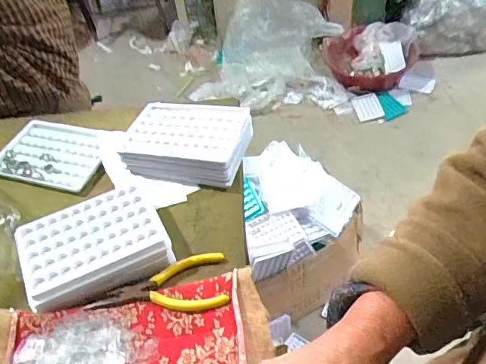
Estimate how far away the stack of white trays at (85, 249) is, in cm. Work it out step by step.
Edges: (21, 276), (162, 221)
Actual size across the line of sight ~ 14.1 cm
Size in pixels = sqrt((162 - 21)**2 + (276 - 221)**2) = 151 px
Focal length ~ 440 px
Depth = focal length * actual size / size in pixels = 440 * 14.1 / 151 = 41.1 cm
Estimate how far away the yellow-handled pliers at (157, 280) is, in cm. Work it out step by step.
Edges: (84, 308), (224, 256)
Actual size across the line of sight ~ 13.3 cm
Size in pixels = sqrt((224 - 84)**2 + (308 - 256)**2) = 149 px
Depth = focal length * actual size / size in pixels = 440 * 13.3 / 149 = 39.3 cm
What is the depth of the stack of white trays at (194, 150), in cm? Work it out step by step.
Edges: (123, 137), (247, 149)
Actual size across the line of sight ~ 14.1 cm
Size in pixels = sqrt((247 - 123)**2 + (149 - 137)**2) = 125 px
Depth = focal length * actual size / size in pixels = 440 * 14.1 / 125 = 49.6 cm
